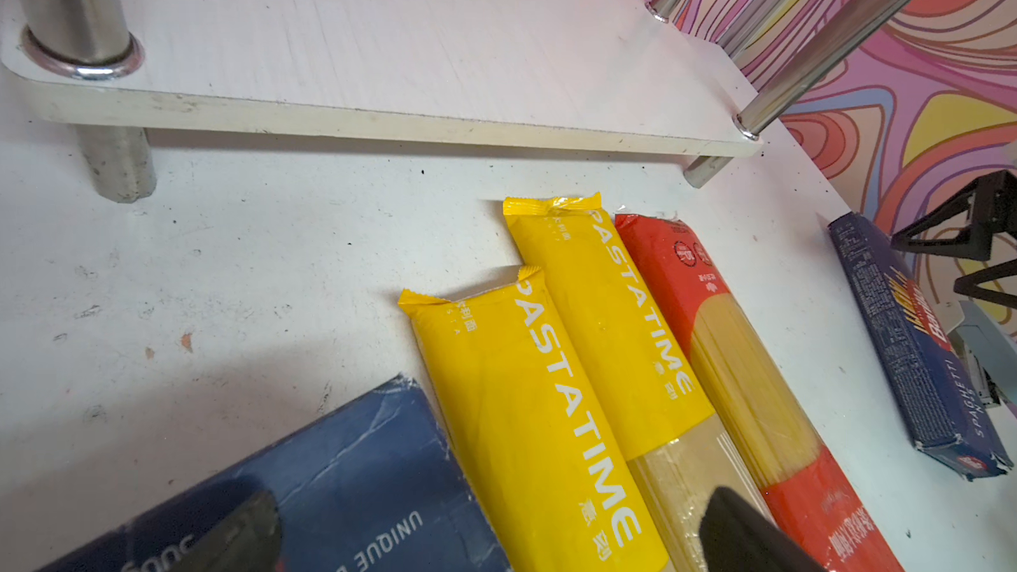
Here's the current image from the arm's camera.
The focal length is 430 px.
The physical width of the spaghetti box at column 949, row 423 comes out to 2.8 inches.
The camera sees the yellow bag at column 537, row 452 at a depth of 7.4 inches.
In camera coordinates, the spaghetti box at column 949, row 423 has a depth of 14.2 inches.
